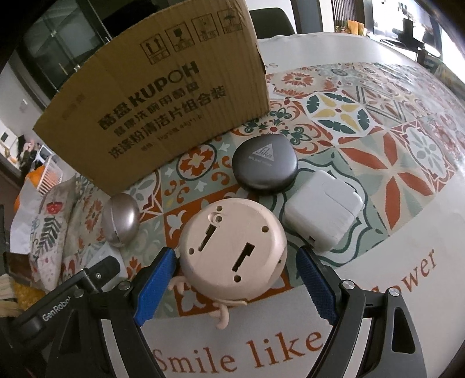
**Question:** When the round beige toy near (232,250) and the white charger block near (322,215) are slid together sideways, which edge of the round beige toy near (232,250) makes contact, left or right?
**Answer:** Right

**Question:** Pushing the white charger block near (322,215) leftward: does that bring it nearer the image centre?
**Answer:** Yes

